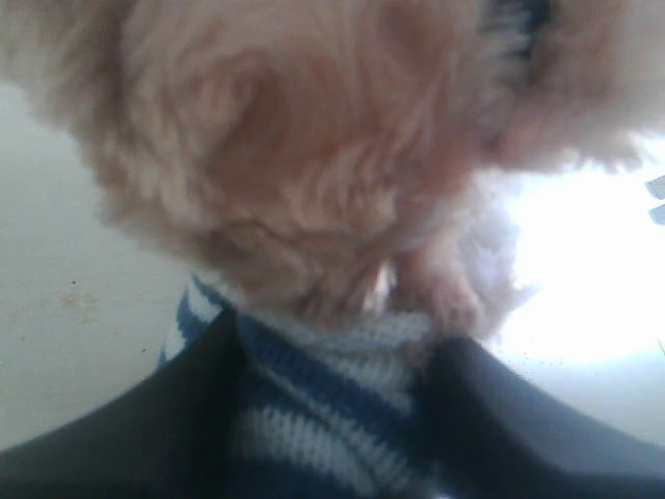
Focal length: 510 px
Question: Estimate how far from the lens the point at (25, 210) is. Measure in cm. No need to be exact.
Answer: 25

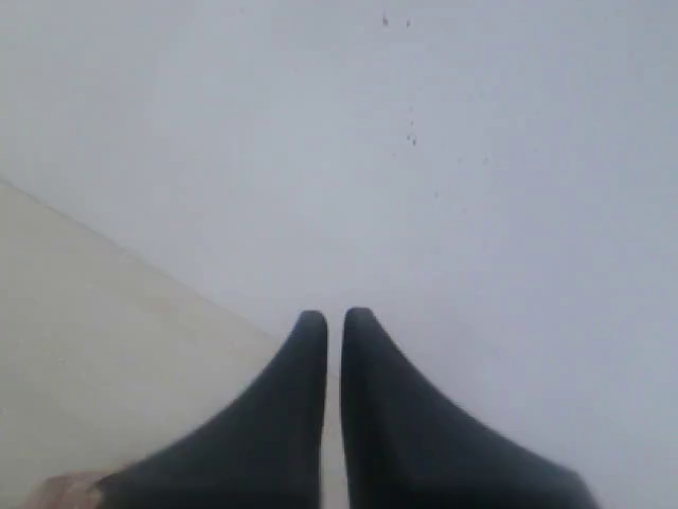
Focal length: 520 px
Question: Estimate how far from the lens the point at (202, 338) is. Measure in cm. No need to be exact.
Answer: 60

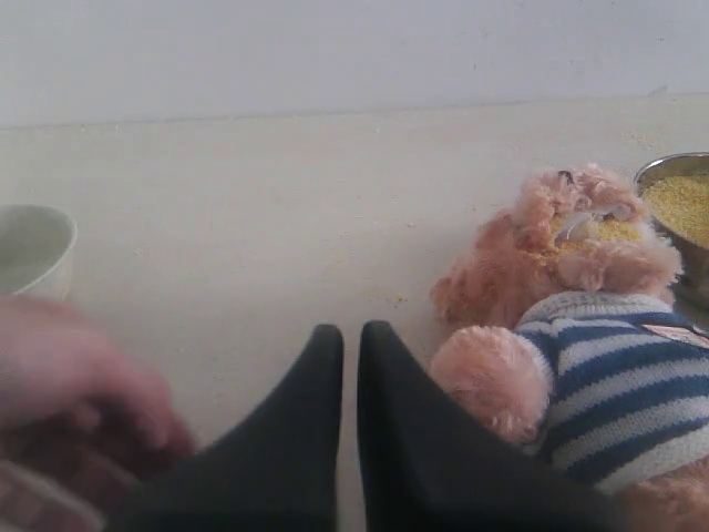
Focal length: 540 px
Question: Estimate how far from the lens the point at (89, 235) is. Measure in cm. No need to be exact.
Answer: 47

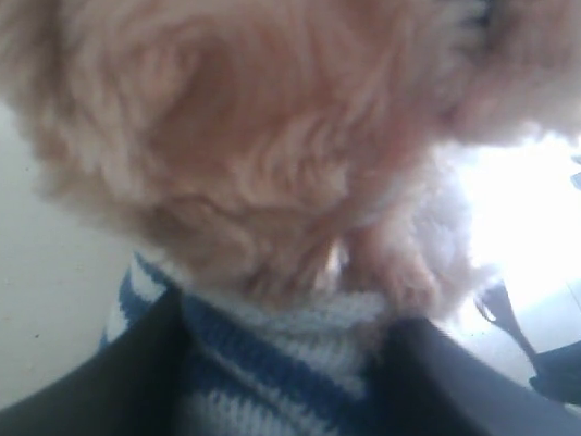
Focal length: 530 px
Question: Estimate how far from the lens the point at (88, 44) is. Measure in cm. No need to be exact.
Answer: 8

